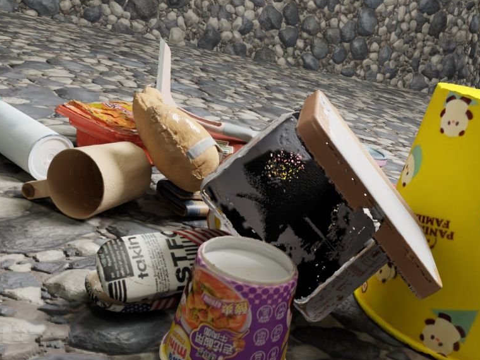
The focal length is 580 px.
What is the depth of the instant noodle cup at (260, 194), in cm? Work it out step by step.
Edges: (202, 193), (306, 193)
Real size ≈ 12.1 cm
Apparent size = 306 - 202 = 104 px
Distance = focal length * real size / apparent size = 580 * 12.1 / 104 = 67.5 cm
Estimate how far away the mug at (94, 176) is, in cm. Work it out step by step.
Edges: (26, 198), (144, 151)
Real size ≈ 16.0 cm
Apparent size = sqrt((144 - 26)^2 + (198 - 151)^2) = 127 px
Distance = focal length * real size / apparent size = 580 * 16.0 / 127 = 73.1 cm
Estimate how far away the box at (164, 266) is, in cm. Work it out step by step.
Edges: (100, 247), (226, 234)
Real size ≈ 12.3 cm
Apparent size = sqrt((226 - 100)^2 + (247 - 234)^2) = 127 px
Distance = focal length * real size / apparent size = 580 * 12.3 / 127 = 56.2 cm
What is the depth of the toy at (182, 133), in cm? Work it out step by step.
Edges: (133, 99), (218, 166)
Real size ≈ 14.7 cm
Apparent size = sqrt((218 - 133)^2 + (166 - 99)^2) = 108 px
Distance = focal length * real size / apparent size = 580 * 14.7 / 108 = 78.9 cm
